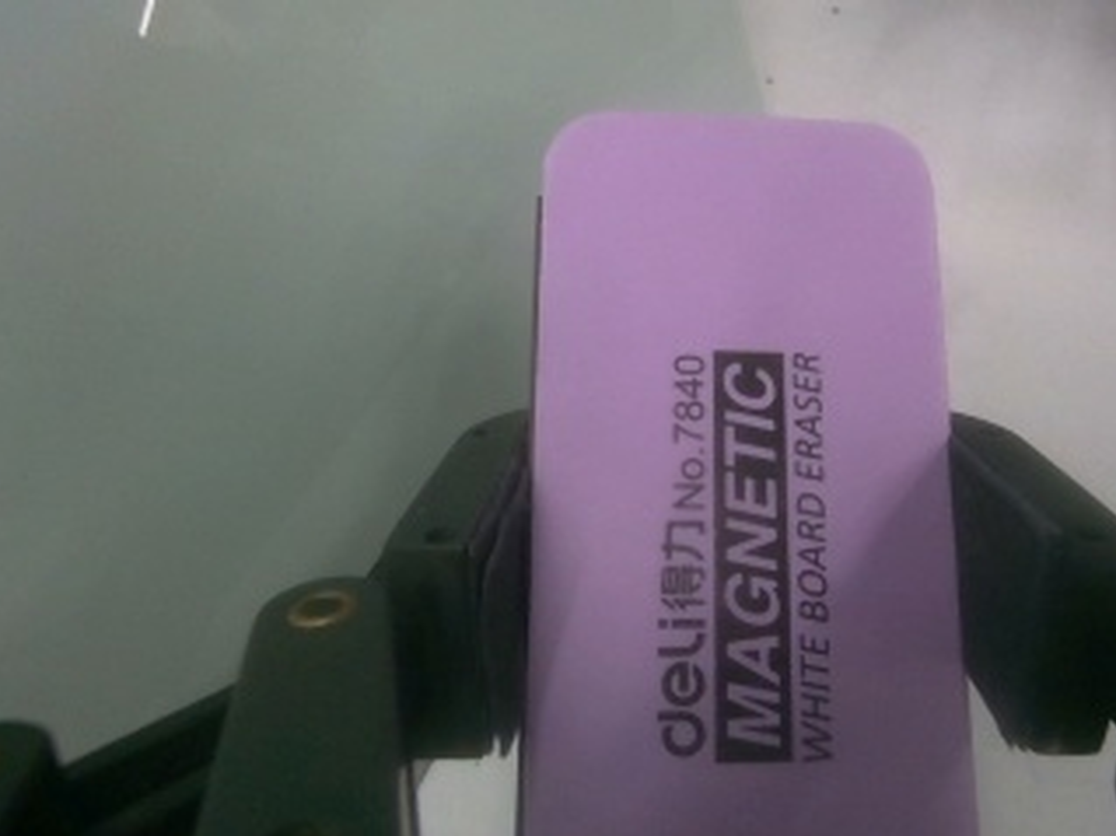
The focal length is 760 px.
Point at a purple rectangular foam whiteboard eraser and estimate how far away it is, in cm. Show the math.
Pixel: (746, 683)
Edge pixels: (533, 477), (946, 477)
Size in pixels = 946 − 533 = 413 px
Physical size ≈ 4.3 cm
Distance from the camera = focal length × physical size ÷ size in pixels = 760 × 4.3 ÷ 413 = 7.9 cm
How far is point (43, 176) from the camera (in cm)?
21.5
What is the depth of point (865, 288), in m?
0.082
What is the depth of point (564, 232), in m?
0.081
